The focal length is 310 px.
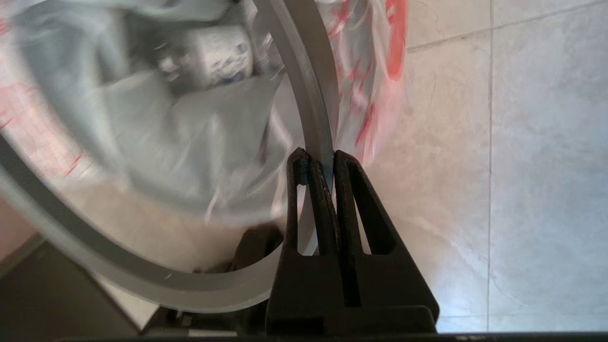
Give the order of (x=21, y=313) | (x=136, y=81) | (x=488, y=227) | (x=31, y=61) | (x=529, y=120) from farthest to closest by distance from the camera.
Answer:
(x=21, y=313), (x=488, y=227), (x=529, y=120), (x=136, y=81), (x=31, y=61)

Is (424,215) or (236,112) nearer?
(236,112)

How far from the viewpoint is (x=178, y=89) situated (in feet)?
0.91

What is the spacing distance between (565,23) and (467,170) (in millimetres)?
230

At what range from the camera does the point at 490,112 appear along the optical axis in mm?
453

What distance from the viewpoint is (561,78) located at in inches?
16.22

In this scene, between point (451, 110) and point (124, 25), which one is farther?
point (451, 110)

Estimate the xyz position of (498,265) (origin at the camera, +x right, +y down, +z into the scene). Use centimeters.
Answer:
(38.7, 18.9, 60.0)

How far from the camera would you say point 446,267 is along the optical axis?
0.62 meters

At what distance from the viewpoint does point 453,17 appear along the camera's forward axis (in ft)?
1.30

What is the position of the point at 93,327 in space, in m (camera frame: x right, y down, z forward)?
(-0.556, 0.416, 0.807)

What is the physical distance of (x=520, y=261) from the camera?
58.5 cm

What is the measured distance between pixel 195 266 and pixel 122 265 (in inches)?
22.66

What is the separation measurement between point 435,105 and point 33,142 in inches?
24.94

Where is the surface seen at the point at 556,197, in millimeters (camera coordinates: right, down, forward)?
(423, 45, 504)

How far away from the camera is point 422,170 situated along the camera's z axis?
1.717ft

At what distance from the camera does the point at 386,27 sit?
1.345 ft

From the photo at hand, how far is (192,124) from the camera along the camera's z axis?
25.6 centimetres

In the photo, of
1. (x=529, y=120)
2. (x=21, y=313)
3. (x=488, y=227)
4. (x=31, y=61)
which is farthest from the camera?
(x=21, y=313)

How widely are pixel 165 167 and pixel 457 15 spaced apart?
1.304 ft

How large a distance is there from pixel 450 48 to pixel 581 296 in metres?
0.58

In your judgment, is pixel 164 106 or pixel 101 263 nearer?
pixel 101 263

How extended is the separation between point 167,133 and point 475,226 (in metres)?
0.55
